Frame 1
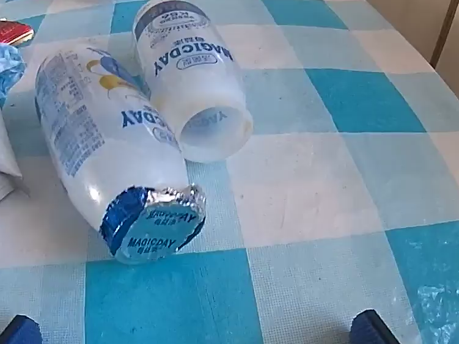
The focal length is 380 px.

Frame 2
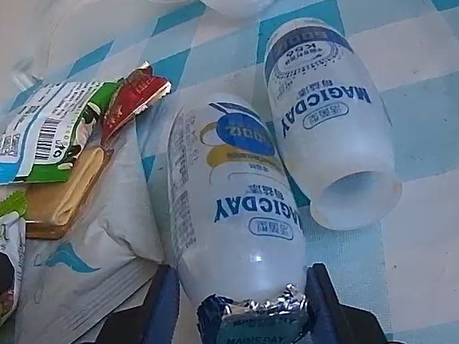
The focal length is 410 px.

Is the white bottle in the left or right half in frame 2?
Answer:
right
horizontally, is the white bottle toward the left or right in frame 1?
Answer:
left
